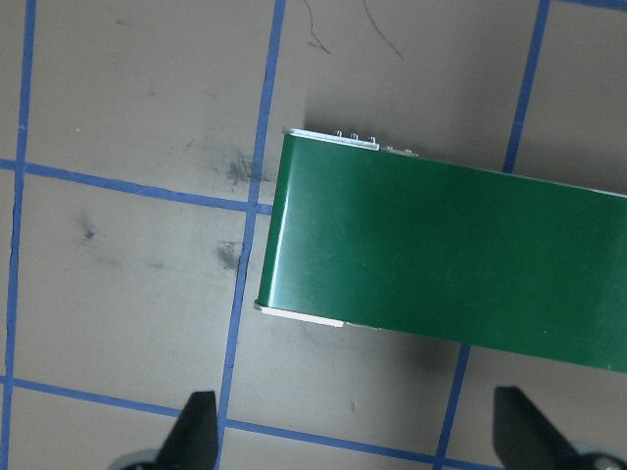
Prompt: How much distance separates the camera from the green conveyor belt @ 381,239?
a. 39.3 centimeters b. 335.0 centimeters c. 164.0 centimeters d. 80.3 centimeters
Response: a

